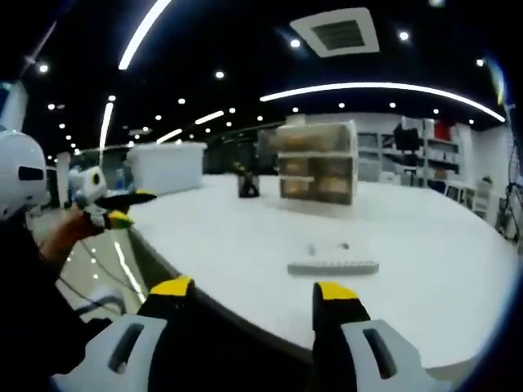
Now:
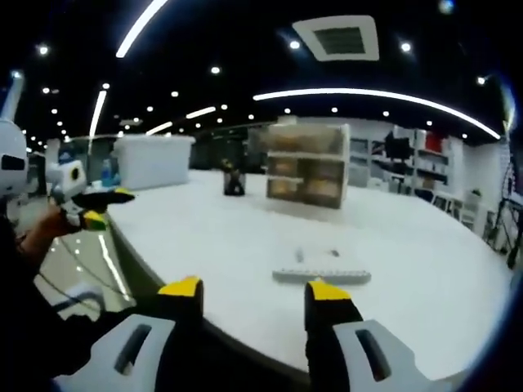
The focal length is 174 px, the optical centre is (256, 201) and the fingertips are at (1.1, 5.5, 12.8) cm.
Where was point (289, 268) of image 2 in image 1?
[300, 261]
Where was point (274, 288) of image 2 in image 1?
[288, 280]
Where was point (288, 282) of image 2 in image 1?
[300, 274]
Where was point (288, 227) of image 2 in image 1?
[301, 224]
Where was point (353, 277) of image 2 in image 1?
[361, 267]
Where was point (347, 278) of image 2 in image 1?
[356, 268]
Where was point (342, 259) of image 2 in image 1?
[352, 251]
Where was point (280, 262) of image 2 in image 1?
[292, 256]
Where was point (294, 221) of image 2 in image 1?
[306, 219]
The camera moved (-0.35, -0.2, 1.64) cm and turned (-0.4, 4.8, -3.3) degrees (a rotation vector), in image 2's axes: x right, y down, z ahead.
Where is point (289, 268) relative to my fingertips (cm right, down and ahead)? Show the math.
Same point in image 1: (300, 261)
Lens distortion: small
Corrected for the turn = (300, 261) rotated by (0.4, -4.8, 3.3) degrees = (281, 261)
Disparity in x = 281 − 289 = -8 px, too small to triangulate
Estimated depth ≈ 17.4 cm
Right of the camera ≈ 3.4 cm
Down from the camera ≈ 7.2 cm
From the fingertips = (right, down, depth) − fingertips = (3.4, 7.2, 17.4) − (1.1, 5.5, 12.8) = (2.3, 1.7, 4.6) cm
Between the fingers? no
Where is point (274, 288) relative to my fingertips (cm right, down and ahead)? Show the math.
Same point in image 1: (288, 280)
Lens distortion: small
Corrected for the turn = (288, 280) rotated by (0.4, -4.8, 3.3) degrees = (269, 279)
Disparity in y = 279 − 288 = -9 px, too small to triangulate
Estimated depth ≈ 15.8 cm
Right of the camera ≈ 1.8 cm
Down from the camera ≈ 8.7 cm
From the fingertips = (right, down, depth) − fingertips = (1.8, 8.7, 15.8) − (1.1, 5.5, 12.8) = (0.7, 3.2, 3.0) cm
Between the fingers? no
